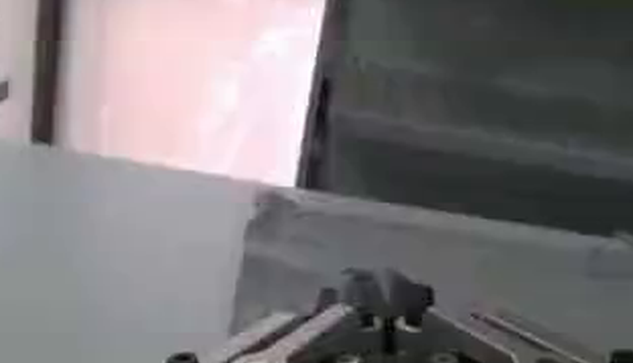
Tell me the distance from the camera to the point at (175, 19). (in cm) Roughly is fine.
166 centimetres or so.
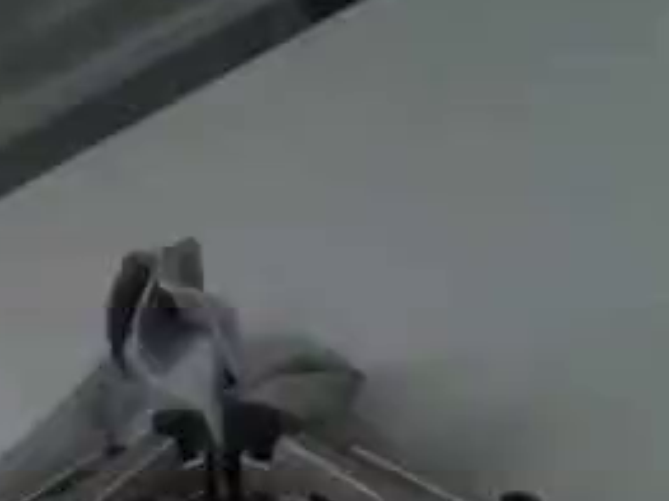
Tell me the distance from the camera to the point at (390, 415). (in cm) Roughly is fine.
29 centimetres or so.
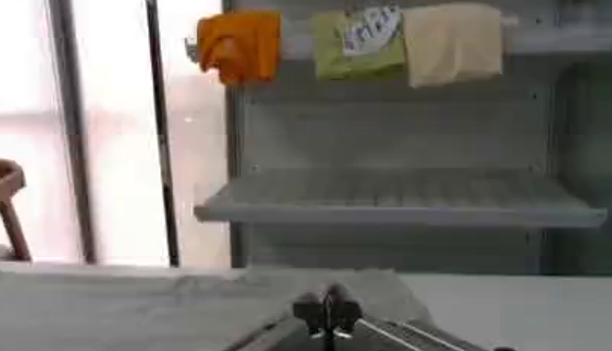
Tell me the distance from the camera to the point at (214, 31). (in cm) Roughly is fine.
111 centimetres or so.
